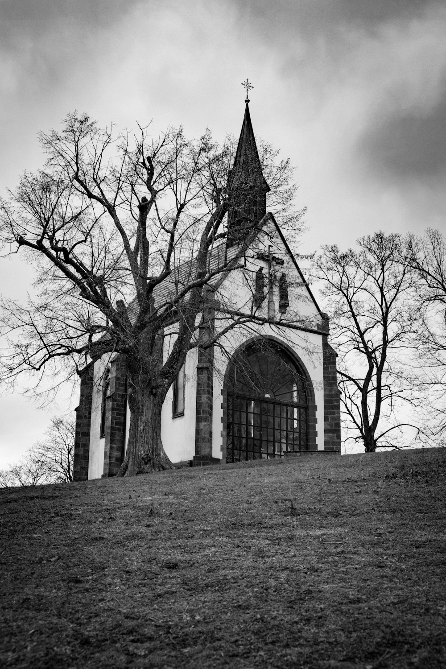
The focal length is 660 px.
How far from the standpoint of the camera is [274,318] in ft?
76.3

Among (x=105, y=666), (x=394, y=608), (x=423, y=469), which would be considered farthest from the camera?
(x=423, y=469)

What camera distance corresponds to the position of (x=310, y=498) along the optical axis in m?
9.70

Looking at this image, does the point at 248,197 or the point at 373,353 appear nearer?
the point at 248,197

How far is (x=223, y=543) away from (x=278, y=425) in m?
17.3

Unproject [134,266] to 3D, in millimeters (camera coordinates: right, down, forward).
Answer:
(-2759, -2116, 20594)

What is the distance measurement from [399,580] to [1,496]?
8.46 meters

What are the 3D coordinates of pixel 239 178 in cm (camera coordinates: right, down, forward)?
(51, -476, 2008)

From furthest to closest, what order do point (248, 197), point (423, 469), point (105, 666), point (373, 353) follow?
point (373, 353) > point (248, 197) > point (423, 469) > point (105, 666)

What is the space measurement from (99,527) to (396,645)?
4658mm

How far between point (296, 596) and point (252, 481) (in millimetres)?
6099

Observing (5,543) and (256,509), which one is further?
(256,509)

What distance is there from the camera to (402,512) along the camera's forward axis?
28.5 ft

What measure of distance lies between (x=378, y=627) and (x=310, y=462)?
31.5ft

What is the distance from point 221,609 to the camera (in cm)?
541

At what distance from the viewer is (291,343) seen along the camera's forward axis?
83.2 feet

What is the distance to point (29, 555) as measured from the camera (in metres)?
7.08

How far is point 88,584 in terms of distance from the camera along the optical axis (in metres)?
6.04

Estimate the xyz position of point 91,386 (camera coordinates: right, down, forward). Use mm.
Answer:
(-5918, 2321, 29625)

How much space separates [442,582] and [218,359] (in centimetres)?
1731

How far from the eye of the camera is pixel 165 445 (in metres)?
24.0

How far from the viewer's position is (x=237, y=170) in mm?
20359

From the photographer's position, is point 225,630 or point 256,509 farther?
point 256,509
